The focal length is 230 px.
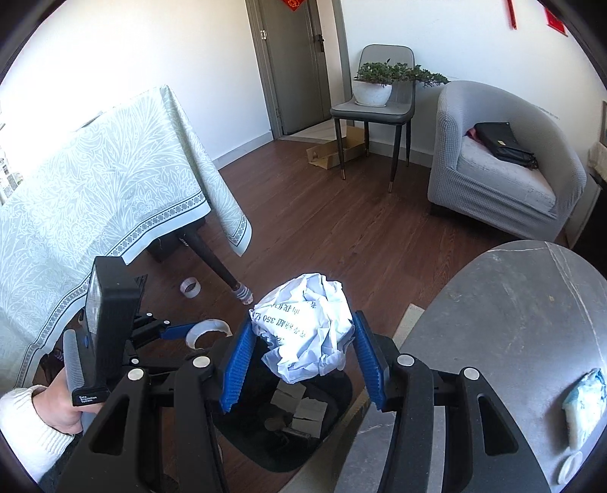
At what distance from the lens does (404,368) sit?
0.070m

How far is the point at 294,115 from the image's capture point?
6.805ft

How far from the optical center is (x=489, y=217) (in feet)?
2.419

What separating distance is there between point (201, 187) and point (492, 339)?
0.524 metres

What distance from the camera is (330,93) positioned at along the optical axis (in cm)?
223.0

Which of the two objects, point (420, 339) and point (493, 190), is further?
point (493, 190)

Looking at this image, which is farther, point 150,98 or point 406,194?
point 406,194

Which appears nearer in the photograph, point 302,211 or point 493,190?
point 493,190

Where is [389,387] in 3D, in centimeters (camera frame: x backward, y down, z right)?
(-6.6, 4.5, 2.9)

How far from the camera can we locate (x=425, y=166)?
4.475 ft

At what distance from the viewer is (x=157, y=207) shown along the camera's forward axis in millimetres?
383

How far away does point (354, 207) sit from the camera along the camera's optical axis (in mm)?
1129

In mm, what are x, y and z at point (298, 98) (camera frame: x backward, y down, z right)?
(-1993, -1617, -48)

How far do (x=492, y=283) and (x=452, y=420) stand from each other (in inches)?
6.45

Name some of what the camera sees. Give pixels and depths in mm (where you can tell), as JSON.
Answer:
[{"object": "round grey table", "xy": [512, 322]}, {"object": "plant", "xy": [376, 102], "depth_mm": 1004}, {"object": "cloth-covered table", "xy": [95, 182]}, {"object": "bin", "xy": [342, 383], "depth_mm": 530}, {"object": "tissue pack", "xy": [584, 402]}]

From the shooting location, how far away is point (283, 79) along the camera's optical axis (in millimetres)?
1759

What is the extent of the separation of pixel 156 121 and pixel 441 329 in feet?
1.623

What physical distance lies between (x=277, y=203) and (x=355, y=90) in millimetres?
779
